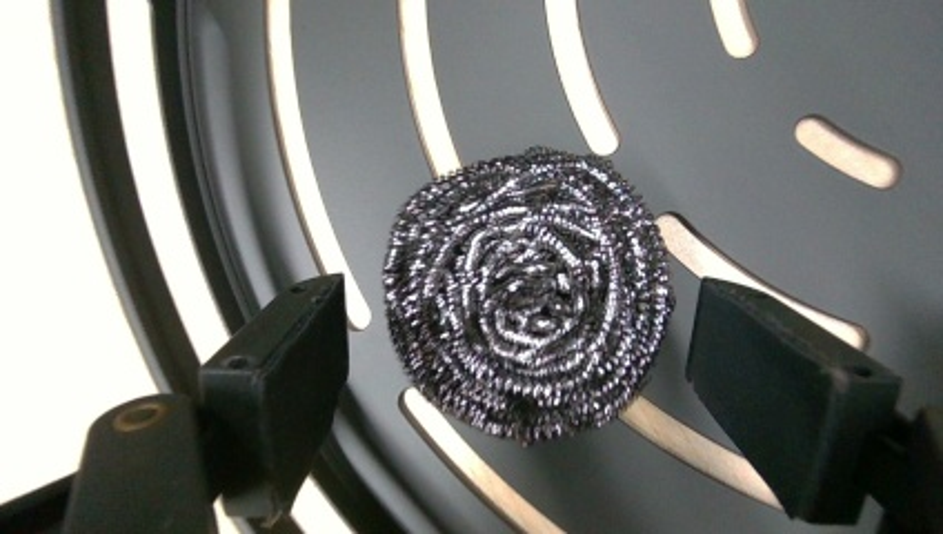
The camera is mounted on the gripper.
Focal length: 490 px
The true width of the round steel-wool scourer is 5 centimeters.
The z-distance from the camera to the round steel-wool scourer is 9 centimeters.
